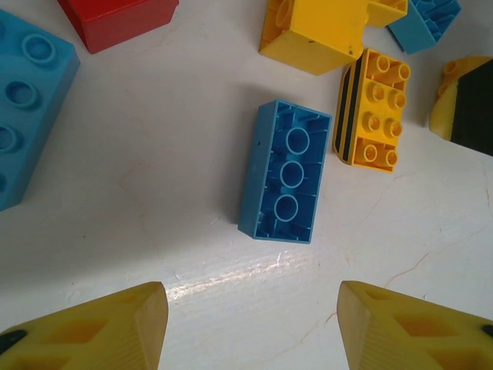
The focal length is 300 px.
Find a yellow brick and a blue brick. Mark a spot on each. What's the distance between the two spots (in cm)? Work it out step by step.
Yellow brick: at (313, 36), depth ≈ 13.2 cm
Blue brick: at (290, 142), depth ≈ 15.0 cm
Difference in the image plane ≈ 4.4 cm
Depth difference = 15.0 - 13.2 = 1.8 cm
Straight-line distance = √(difference in the image plane² + depth difference²) = √(4.4² + 1.8²) = 4.8 cm
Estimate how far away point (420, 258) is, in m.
0.215
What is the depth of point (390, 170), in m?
0.172
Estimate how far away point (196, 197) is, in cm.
14.7
